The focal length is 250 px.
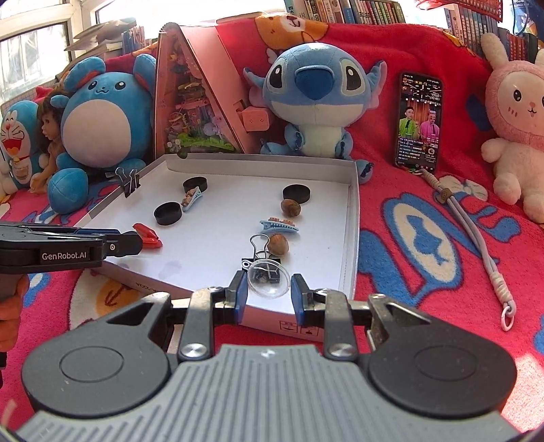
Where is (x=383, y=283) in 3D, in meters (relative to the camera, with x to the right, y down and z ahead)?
(0.100, 0.058, 0.199)

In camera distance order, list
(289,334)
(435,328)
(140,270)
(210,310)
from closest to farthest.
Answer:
(435,328), (210,310), (289,334), (140,270)

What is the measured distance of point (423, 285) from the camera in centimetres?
18.8

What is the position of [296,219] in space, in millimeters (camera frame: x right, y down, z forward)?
(30, 3, 275)

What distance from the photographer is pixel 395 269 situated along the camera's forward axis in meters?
0.21

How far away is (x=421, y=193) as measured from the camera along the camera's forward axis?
30.0 centimetres

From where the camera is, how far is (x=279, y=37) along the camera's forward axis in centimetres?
33.8

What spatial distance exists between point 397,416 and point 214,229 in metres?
0.25

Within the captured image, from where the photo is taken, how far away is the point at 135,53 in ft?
1.15

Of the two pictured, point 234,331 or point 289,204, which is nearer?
point 234,331

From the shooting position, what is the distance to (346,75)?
0.27m

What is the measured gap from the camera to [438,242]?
222 mm

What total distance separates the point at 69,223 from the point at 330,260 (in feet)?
1.22

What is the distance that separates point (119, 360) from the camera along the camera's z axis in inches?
1.81

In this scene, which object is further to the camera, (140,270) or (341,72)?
(341,72)

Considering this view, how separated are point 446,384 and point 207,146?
0.39m

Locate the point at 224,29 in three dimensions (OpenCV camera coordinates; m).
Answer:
(-0.078, -0.329, 0.353)

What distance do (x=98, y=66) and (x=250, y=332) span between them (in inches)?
18.94

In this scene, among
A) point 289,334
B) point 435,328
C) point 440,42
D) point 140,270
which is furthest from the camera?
point 440,42

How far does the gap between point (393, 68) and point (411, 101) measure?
0.203ft

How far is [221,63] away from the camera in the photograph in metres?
0.34

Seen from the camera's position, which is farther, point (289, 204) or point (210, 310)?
point (289, 204)

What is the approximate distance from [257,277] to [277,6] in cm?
46.1
